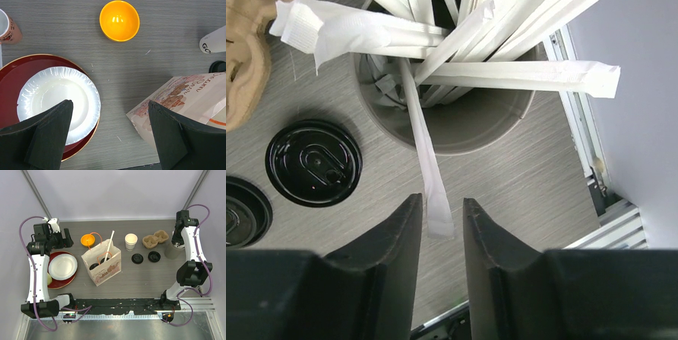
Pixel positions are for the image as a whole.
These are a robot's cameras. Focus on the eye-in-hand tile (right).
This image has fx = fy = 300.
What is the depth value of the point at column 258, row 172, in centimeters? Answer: 31.4 cm.
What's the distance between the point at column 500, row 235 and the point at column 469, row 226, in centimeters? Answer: 1.3 cm.
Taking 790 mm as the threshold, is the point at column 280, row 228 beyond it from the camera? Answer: No.
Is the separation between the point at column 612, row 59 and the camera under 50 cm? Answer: Yes.
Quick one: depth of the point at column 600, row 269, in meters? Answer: 0.034 m.
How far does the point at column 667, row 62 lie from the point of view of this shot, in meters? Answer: 0.265 m.
